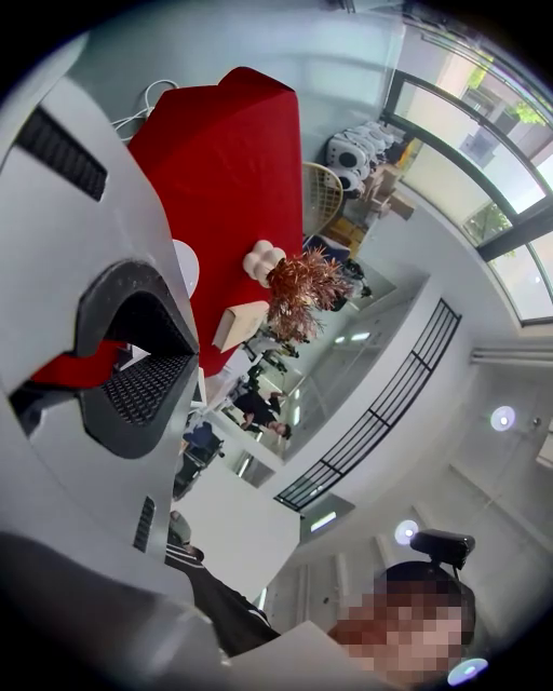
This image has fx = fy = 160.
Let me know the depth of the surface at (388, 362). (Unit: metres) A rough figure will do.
Approximately 2.8 meters.
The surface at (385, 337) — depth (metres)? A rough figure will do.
Approximately 3.6 meters.
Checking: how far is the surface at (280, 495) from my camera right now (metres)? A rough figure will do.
Approximately 3.2 meters.
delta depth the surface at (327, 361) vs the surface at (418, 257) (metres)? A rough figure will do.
Approximately 3.2 meters.
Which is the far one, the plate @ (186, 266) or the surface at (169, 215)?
The plate @ (186, 266).
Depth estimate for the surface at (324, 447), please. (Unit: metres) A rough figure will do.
Approximately 3.0 meters.
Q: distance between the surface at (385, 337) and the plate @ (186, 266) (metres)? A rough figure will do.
Approximately 4.3 meters.
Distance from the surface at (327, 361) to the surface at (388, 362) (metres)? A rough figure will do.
Approximately 2.9 meters.
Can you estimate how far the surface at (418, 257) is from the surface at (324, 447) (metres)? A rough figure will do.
Approximately 4.5 meters.
